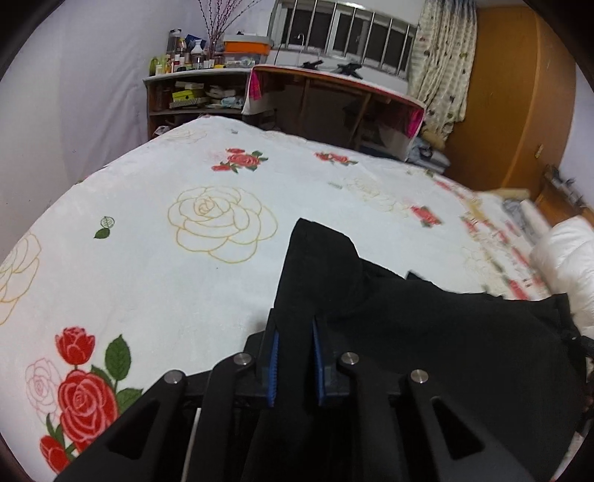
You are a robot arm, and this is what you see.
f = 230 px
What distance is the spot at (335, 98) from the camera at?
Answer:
Maybe 51.7in.
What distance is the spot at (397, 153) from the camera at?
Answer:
Maybe 40.0in.
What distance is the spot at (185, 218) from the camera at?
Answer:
Maybe 12.9in.
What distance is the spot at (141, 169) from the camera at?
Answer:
Maybe 14.4in.
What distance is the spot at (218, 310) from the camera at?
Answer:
Maybe 9.2in.
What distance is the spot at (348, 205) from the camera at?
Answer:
Maybe 18.2in.
